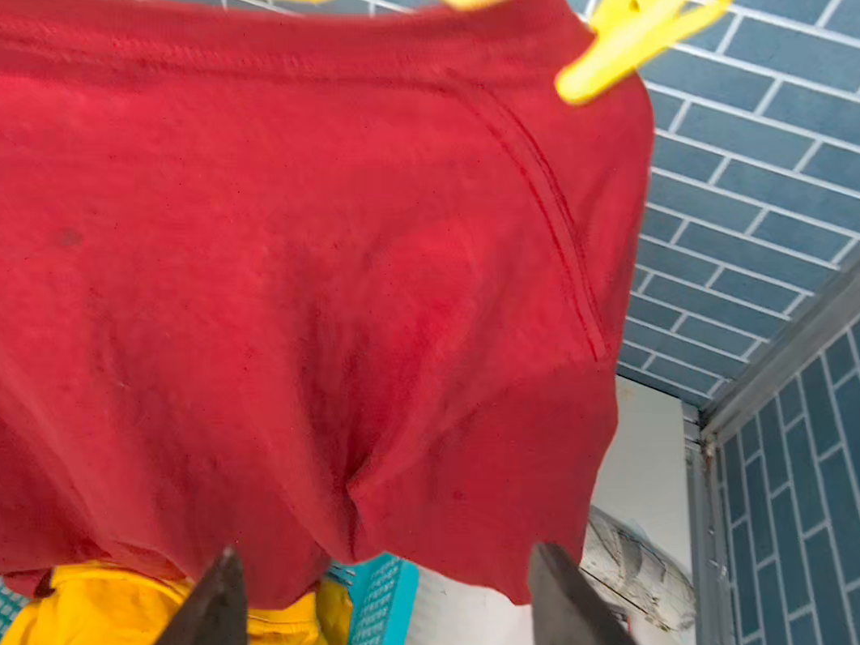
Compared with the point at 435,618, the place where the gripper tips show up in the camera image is higher.
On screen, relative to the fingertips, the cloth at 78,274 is higher.
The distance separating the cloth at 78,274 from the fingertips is 165 mm.
